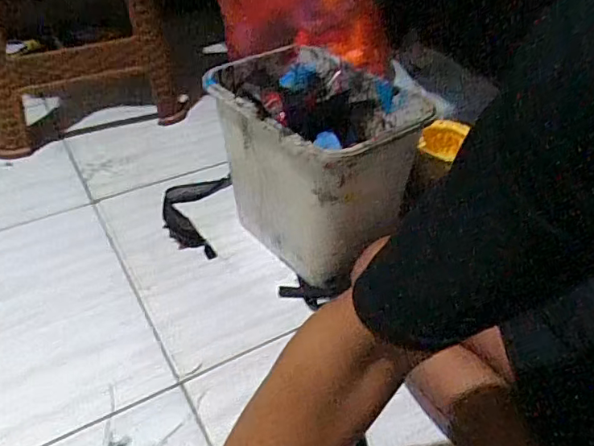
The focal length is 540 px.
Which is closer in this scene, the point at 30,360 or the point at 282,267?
the point at 30,360

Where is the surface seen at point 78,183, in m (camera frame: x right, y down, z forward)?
(-0.366, -0.067, 0.905)

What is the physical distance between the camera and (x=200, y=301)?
0.721 m

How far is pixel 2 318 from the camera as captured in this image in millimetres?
697

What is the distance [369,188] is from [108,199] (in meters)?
0.467

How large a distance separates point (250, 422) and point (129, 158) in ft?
2.273

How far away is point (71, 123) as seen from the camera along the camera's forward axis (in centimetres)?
104.1

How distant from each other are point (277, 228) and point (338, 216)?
0.132 metres

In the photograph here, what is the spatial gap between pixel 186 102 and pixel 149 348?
1.986 ft

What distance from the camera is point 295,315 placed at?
0.701 m

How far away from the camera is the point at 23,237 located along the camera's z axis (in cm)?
81.0

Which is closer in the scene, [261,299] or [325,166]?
[325,166]

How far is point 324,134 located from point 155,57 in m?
0.563

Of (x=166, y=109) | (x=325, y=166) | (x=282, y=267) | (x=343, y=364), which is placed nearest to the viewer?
(x=343, y=364)

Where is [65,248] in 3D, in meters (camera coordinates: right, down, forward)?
(-0.339, 0.037, 0.791)

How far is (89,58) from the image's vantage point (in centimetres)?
95.4

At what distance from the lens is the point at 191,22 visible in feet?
3.532

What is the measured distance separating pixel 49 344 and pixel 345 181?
0.414 metres

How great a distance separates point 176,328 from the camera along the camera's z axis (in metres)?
0.686

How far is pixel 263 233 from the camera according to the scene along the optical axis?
78.7 centimetres

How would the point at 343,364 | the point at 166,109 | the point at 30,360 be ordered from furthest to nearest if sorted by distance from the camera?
the point at 166,109
the point at 30,360
the point at 343,364

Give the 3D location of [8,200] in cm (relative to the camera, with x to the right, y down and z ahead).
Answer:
(-46.6, -3.7, 87.3)
